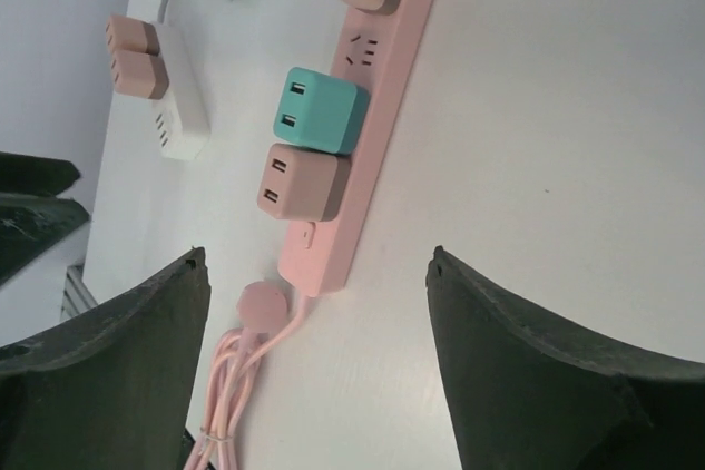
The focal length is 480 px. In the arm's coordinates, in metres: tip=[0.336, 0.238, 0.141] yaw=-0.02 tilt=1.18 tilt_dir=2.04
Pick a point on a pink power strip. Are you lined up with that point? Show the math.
Pink power strip: pixel (321, 244)
Spot straight below the gripper: (521, 248)
Offset right in the image ~ -0.118 m
Offset up in the image ~ 0.000 m
Image right, in the arm's axes = (cos(yaw), sin(yaw)) = (cos(-0.02), sin(-0.02)) = (1.000, -0.020)
Image up, in the arm's axes = (-sin(yaw), cos(yaw)) = (0.020, 1.000)
Move = offset right * image right + offset up * image up = -0.118 * (1.000, -0.020) + 0.000 * (0.020, 1.000) = (-0.118, 0.002) m
Target = tip + move = (0.336, 0.238) + (-0.118, 0.002) = (0.218, 0.240) m
Length of the move = sqrt((-0.118)**2 + 0.002**2) = 0.118 m
Lined up (within 0.02 m)? 0.118 >= 0.02, so no
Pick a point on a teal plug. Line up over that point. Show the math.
Teal plug: pixel (324, 103)
Spot straight below the gripper: (521, 248)
Offset right in the image ~ -0.079 m
Offset up in the image ~ 0.077 m
Image right, in the arm's axes = (cos(yaw), sin(yaw)) = (cos(-0.02), sin(-0.02)) = (1.000, -0.020)
Image up, in the arm's axes = (-sin(yaw), cos(yaw)) = (0.020, 1.000)
Move = offset right * image right + offset up * image up = -0.079 * (1.000, -0.020) + 0.077 * (0.020, 1.000) = (-0.077, 0.079) m
Target = tip + move = (0.336, 0.238) + (-0.077, 0.079) = (0.259, 0.317) m
Length of the move = sqrt((-0.077)**2 + 0.079**2) = 0.110 m
Lined up already (within 0.02 m)? 0.110 >= 0.02, so no
